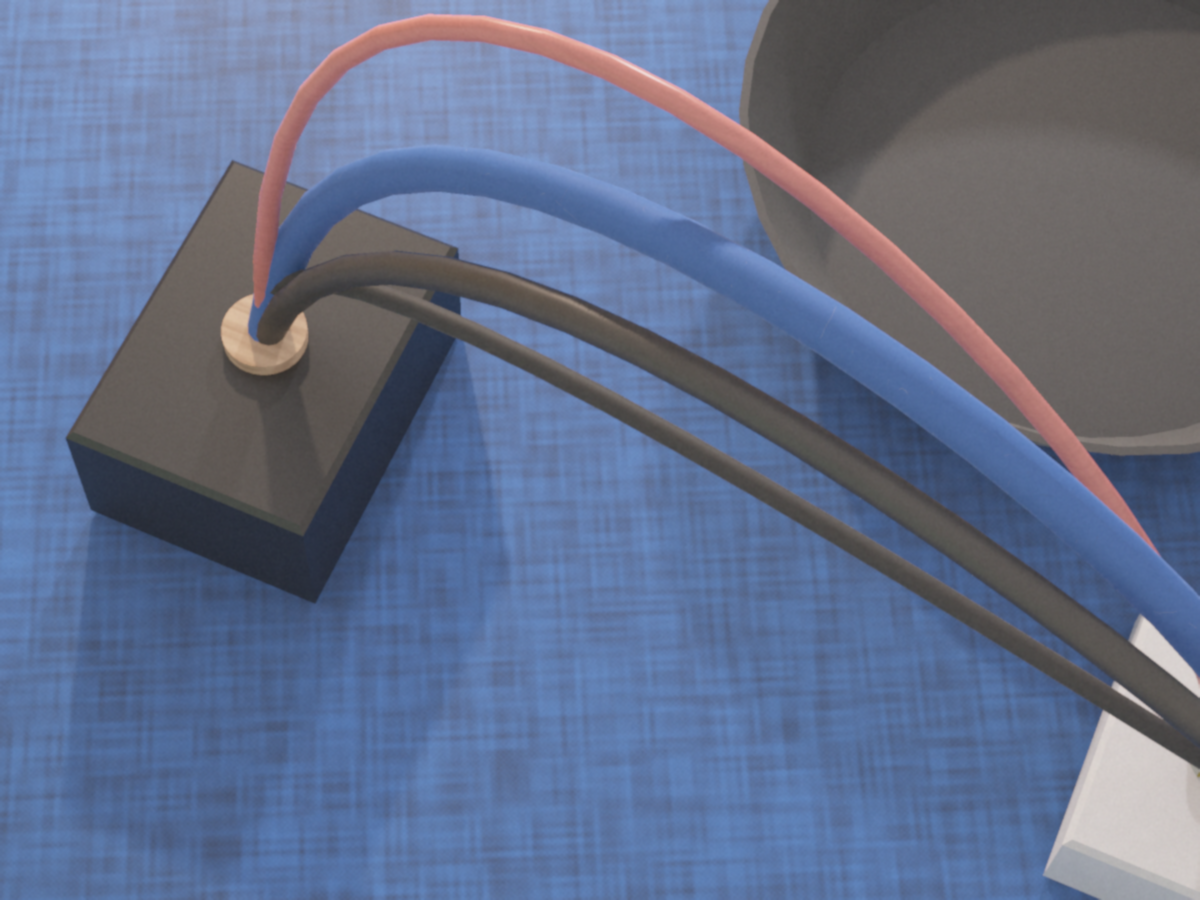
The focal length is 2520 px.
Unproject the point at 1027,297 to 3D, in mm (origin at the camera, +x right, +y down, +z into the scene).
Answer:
(144, -51, 847)

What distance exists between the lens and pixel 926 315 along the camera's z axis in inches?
33.19

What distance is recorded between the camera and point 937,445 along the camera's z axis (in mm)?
826

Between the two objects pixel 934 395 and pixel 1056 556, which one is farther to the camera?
pixel 1056 556

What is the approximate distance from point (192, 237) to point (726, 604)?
0.204 m

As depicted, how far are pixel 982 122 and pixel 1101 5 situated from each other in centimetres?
6.9

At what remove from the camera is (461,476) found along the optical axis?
0.816 meters

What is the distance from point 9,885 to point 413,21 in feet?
0.972

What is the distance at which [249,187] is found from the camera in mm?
798

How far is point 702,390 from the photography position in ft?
1.923

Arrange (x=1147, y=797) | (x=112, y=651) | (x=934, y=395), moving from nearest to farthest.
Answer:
(x=934, y=395) < (x=1147, y=797) < (x=112, y=651)

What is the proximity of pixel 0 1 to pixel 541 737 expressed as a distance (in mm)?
337

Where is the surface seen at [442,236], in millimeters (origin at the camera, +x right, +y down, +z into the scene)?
(-54, -73, 856)

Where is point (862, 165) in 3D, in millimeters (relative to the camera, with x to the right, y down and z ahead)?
(91, -98, 869)

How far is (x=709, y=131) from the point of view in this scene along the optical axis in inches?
23.38

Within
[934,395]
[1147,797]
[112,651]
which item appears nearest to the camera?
[934,395]

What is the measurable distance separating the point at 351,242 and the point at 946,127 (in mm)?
222

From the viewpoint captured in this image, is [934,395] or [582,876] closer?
[934,395]

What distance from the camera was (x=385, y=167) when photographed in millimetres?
672

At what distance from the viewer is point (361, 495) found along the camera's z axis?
2.609 feet

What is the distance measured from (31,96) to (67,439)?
0.172 m

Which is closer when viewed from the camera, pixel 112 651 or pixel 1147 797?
pixel 1147 797

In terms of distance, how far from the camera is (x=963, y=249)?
0.855m
